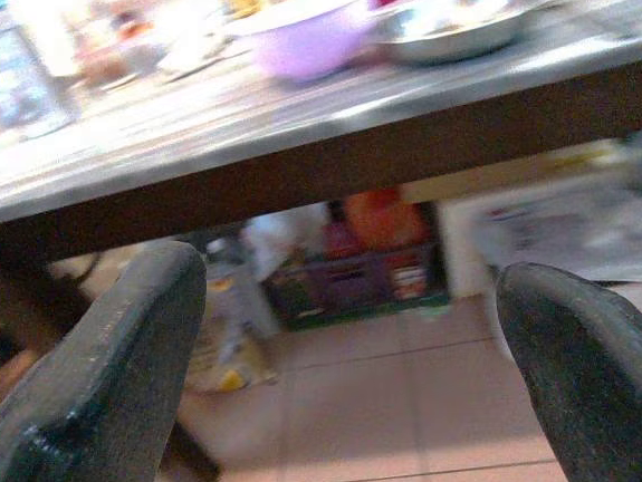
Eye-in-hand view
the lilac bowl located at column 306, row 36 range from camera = 398 mm.
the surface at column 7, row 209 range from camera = 436 mm.
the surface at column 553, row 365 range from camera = 80 mm.
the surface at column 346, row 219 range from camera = 1092 mm.
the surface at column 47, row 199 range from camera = 429 mm.
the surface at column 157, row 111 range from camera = 562 mm.
